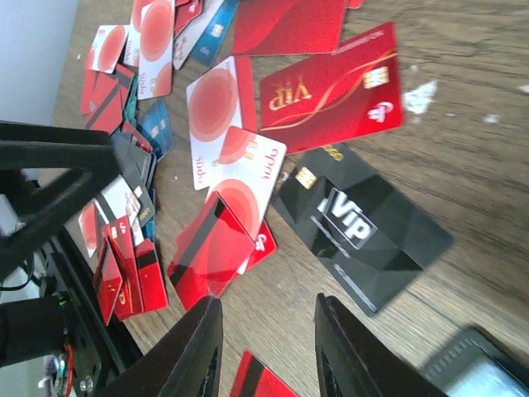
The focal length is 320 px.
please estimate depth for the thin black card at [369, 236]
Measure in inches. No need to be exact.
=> approximately 6 in
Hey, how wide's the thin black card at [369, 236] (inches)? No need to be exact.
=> approximately 2 in
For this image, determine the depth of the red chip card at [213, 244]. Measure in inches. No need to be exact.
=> approximately 9 in
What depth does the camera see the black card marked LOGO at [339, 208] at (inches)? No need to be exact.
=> approximately 7 in
